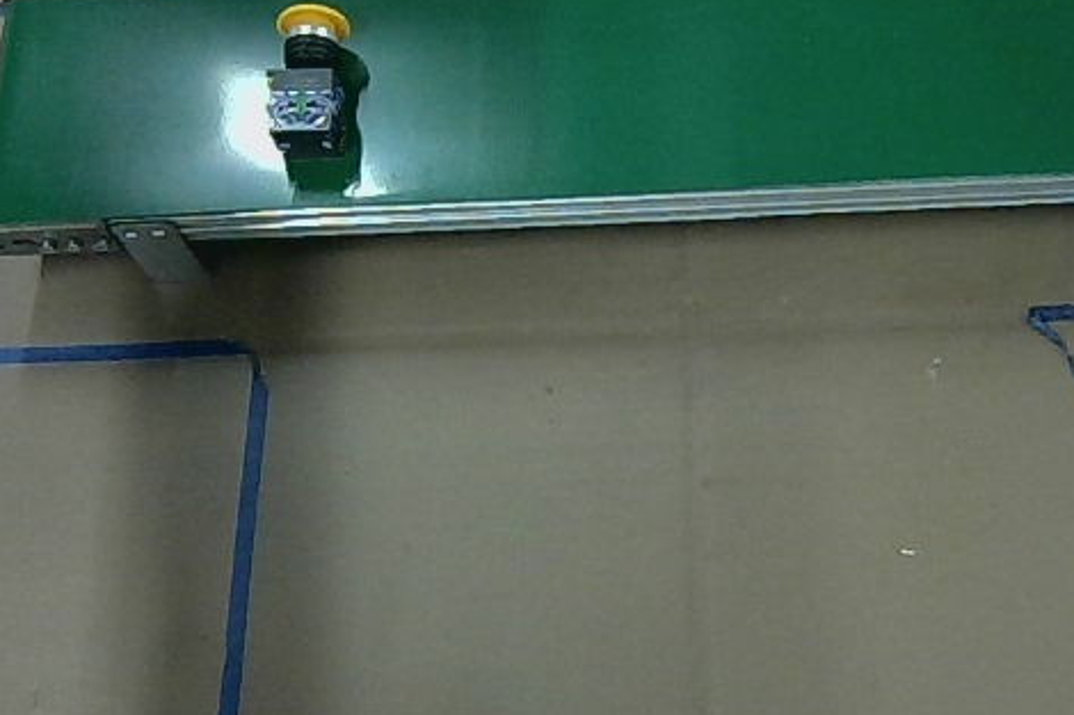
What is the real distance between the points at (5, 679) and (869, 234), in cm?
52.0
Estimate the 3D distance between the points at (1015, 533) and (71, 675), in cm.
49.4
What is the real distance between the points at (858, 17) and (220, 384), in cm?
40.8
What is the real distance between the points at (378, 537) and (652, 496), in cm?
14.7
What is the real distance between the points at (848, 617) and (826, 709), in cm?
4.8
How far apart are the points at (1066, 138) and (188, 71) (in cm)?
48.4
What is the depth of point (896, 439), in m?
0.855
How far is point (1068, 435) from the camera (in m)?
0.851
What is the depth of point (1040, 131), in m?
0.842
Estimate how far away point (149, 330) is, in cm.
90.6
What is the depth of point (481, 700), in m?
0.806
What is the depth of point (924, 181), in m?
0.840
